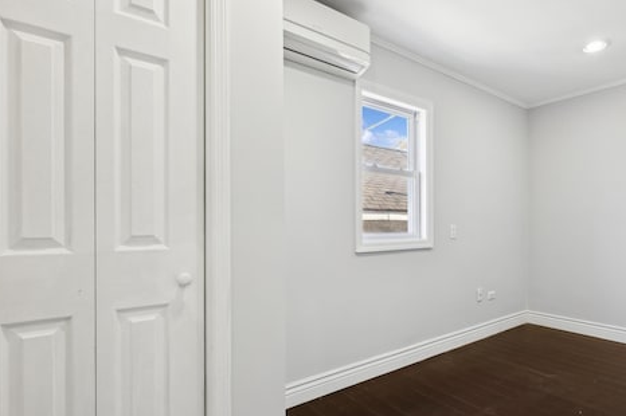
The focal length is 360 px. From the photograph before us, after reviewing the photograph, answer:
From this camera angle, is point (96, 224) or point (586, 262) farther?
point (586, 262)

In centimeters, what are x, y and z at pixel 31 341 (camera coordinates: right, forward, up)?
(-79, 112, -38)

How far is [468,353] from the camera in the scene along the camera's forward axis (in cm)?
291

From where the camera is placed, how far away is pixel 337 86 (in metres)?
2.46

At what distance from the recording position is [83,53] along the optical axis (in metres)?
1.19

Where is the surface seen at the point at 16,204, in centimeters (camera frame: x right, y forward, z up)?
(-81, 111, 1)

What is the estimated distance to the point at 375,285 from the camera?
2.60 meters

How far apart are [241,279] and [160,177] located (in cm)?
45

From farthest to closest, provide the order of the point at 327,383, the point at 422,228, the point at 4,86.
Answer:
the point at 422,228 > the point at 327,383 > the point at 4,86

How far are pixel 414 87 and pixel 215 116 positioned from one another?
2.06 metres

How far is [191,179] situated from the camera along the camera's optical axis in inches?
52.0

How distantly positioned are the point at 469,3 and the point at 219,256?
2.16 m

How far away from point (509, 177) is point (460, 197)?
0.90m

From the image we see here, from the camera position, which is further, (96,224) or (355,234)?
(355,234)

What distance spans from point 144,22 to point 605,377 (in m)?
3.38

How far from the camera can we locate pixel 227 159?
1.33m

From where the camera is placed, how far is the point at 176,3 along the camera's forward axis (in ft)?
4.33

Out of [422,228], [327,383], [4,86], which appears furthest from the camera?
[422,228]

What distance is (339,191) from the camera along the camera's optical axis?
245 cm

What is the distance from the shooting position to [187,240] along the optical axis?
1309mm

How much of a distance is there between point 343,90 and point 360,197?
748 millimetres

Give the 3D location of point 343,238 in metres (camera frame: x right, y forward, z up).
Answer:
(0.22, 2.46, -0.21)

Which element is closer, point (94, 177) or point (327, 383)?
point (94, 177)
